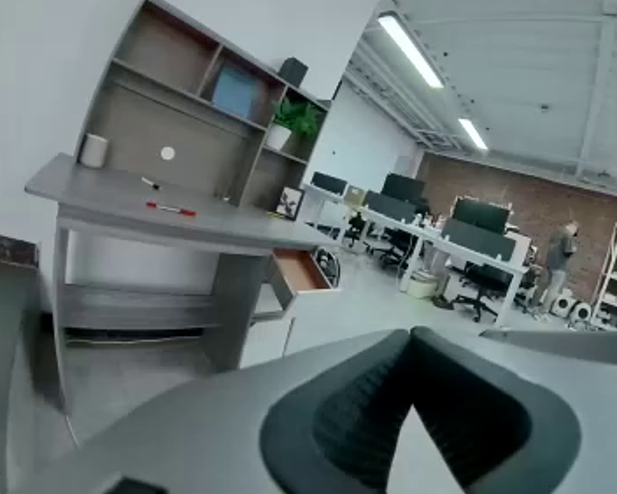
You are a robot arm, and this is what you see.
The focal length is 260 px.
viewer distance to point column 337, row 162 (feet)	15.2
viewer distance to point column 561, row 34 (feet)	3.4
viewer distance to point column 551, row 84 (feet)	5.5
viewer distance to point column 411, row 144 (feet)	17.3
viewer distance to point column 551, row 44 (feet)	4.0
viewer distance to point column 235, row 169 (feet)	3.8
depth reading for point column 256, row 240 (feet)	2.9
